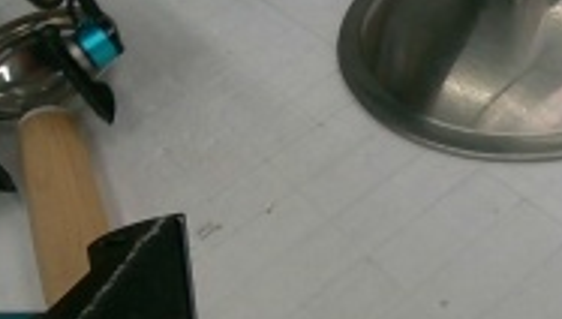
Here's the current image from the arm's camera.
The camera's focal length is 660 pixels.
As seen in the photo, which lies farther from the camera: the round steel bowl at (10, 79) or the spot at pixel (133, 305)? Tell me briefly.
Looks like the round steel bowl at (10, 79).
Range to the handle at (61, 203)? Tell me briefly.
I'd say 8.8 inches.
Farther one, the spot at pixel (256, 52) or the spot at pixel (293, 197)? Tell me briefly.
I think the spot at pixel (256, 52).
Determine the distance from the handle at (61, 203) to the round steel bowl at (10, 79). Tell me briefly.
About 3.8 inches, straight-line.
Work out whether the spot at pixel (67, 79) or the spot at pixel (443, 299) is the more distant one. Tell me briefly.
Looks like the spot at pixel (67, 79).
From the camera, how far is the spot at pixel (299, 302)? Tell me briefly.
Estimated at 7.5 inches.
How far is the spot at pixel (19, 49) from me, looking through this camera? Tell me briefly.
The depth is 12.1 inches.
